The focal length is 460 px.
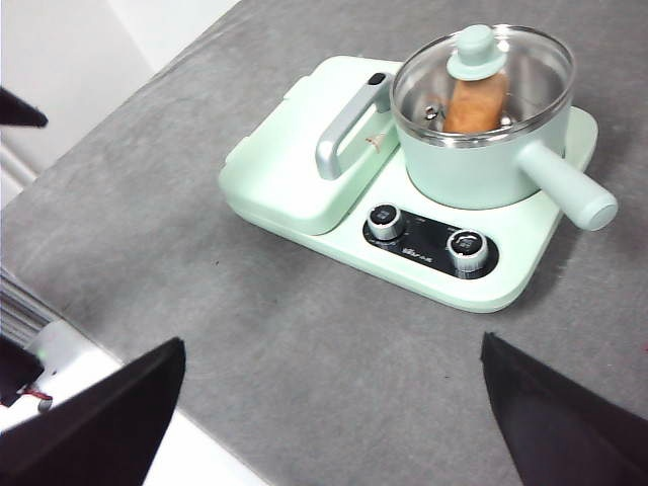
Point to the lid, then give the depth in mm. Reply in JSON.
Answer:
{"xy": [527, 71], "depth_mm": 420}

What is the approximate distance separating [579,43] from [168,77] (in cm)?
72.1

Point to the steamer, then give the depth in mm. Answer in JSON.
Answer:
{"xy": [475, 167], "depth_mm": 388}

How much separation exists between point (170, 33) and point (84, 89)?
0.314 metres

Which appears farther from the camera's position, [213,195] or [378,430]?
[213,195]

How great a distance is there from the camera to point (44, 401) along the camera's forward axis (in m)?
0.514

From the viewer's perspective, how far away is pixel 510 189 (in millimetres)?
408

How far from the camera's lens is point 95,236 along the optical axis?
667 millimetres

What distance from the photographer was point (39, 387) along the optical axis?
528 millimetres

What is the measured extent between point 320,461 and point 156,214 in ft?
1.399

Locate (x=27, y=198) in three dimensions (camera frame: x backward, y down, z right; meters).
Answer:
(-0.781, -0.073, -0.518)

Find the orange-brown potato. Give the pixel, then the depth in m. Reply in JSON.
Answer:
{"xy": [474, 105], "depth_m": 0.400}

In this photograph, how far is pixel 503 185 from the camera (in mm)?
402

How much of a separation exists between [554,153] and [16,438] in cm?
39.1

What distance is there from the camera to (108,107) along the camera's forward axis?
4.687 feet

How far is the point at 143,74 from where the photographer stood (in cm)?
145.8

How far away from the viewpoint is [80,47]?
130.0 centimetres

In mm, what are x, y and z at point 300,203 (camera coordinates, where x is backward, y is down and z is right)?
(-465, -39, -33)

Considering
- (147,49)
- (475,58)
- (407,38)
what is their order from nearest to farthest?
1. (475,58)
2. (407,38)
3. (147,49)

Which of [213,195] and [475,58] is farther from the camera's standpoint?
[213,195]
